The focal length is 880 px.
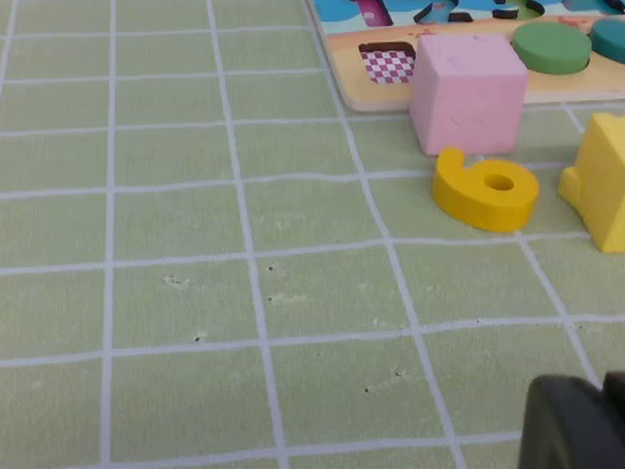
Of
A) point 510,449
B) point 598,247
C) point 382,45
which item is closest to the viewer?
point 510,449

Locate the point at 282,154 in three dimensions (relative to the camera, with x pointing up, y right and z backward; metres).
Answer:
(0.033, -0.012, -0.367)

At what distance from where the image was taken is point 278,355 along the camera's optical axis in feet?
0.93

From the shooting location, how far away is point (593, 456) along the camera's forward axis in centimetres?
9.4

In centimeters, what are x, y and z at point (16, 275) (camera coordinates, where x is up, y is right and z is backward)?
(-1.4, -10.3, -30.3)

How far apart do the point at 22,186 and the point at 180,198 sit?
0.06 m

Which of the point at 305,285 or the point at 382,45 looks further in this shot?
the point at 382,45

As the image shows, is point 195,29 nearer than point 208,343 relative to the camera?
No

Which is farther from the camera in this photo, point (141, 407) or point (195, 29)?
point (195, 29)

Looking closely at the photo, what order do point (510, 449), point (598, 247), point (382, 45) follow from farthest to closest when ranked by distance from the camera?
point (382, 45) → point (598, 247) → point (510, 449)

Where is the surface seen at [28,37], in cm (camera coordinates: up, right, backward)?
(9.8, -14.0, -42.9)

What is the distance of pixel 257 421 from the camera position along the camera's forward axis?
26.3 centimetres

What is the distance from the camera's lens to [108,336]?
0.28 m

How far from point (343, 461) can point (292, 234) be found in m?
0.10

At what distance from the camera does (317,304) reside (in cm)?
30.2

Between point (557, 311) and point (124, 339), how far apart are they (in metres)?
0.14

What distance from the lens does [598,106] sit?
15.92 inches

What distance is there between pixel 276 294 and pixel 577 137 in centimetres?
16.2

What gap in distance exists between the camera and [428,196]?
1.148ft

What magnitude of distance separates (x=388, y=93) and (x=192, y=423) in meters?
0.20

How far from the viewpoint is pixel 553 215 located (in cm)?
34.5

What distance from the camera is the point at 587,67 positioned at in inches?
16.67

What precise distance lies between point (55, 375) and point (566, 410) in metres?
0.20
